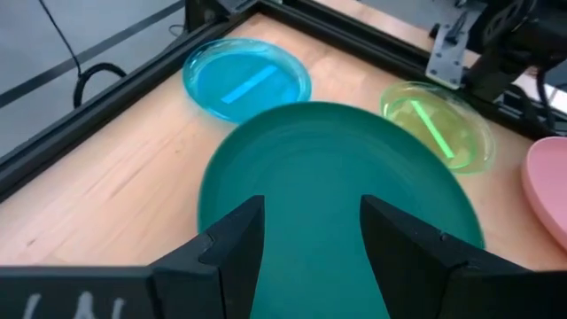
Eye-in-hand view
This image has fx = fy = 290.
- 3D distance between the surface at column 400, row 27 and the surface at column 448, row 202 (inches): 15.1
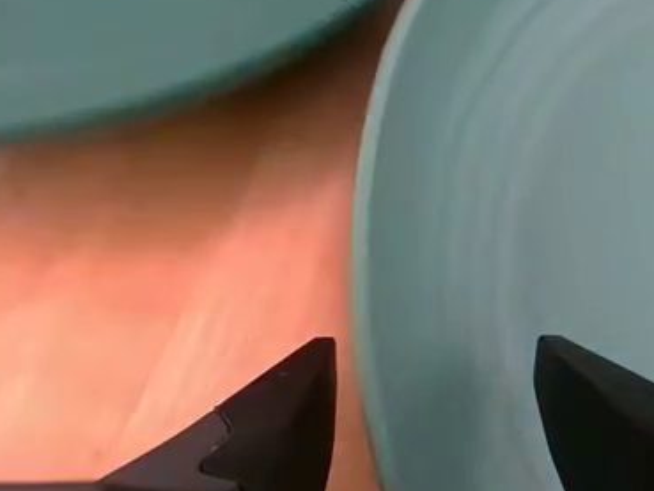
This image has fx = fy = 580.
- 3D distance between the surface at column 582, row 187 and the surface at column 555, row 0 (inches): 1.8
